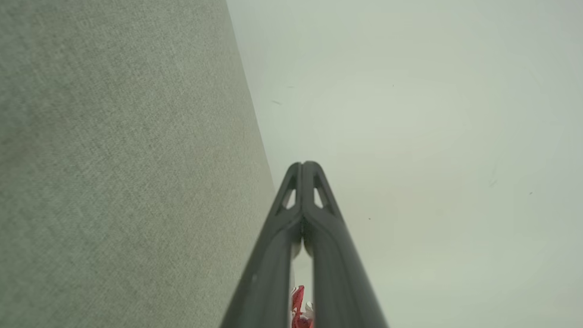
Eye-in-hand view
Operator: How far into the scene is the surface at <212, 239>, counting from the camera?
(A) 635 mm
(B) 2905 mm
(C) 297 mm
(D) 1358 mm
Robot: C
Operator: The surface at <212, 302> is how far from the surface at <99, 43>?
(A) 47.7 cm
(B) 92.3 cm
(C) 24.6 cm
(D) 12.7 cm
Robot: C
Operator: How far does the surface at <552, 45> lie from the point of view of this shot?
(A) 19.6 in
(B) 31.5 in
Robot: A
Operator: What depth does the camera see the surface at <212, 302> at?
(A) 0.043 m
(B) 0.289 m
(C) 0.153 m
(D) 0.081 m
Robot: B
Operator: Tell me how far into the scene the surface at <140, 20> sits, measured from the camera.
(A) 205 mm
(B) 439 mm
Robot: A
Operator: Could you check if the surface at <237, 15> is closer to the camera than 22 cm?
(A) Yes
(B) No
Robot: B
